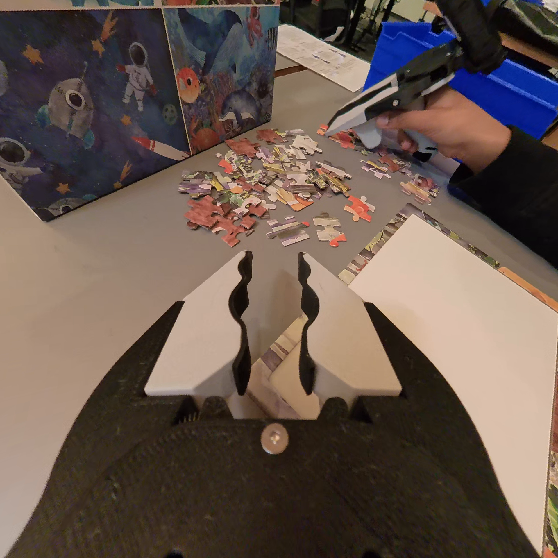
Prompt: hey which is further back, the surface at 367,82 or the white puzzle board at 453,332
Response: The surface at 367,82.

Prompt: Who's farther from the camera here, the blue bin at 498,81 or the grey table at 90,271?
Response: The blue bin.

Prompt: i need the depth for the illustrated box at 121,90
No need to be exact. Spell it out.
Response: One hundred eighty-one millimetres.

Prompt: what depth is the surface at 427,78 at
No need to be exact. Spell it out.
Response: Two hundred fifty-nine millimetres.

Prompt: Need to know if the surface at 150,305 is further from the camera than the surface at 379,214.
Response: Nope.

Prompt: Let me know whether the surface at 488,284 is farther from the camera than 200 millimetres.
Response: Yep.

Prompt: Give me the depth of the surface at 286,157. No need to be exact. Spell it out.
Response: Two hundred ninety-six millimetres.

